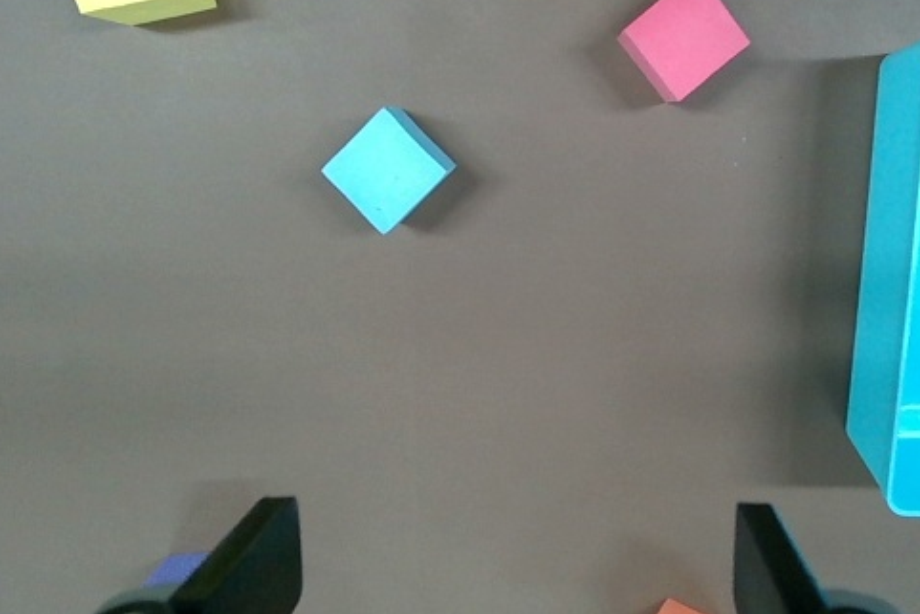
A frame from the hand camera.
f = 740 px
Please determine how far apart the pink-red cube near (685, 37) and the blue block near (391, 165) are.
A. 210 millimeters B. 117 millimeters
A.
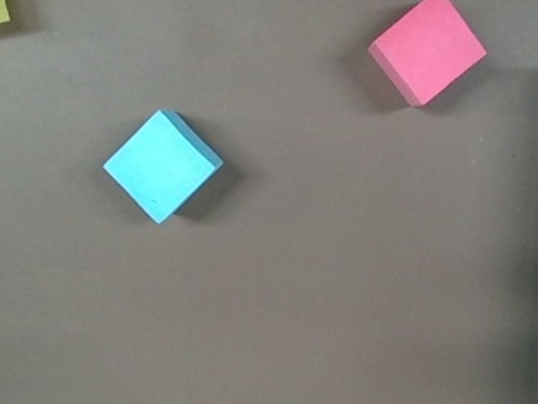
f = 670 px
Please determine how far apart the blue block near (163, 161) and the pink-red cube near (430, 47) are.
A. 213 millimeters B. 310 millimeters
A.
